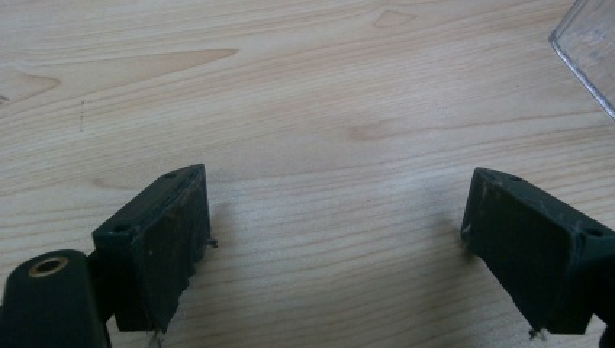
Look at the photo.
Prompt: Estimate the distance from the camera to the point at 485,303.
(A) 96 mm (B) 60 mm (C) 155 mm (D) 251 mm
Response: A

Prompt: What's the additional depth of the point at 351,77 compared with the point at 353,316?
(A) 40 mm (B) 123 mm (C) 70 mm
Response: A

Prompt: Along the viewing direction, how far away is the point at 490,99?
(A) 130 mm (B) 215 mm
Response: A

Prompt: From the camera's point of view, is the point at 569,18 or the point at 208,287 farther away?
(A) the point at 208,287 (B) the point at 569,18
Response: B

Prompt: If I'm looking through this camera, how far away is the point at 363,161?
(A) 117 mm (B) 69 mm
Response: A

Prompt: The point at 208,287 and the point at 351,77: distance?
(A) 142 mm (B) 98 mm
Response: B

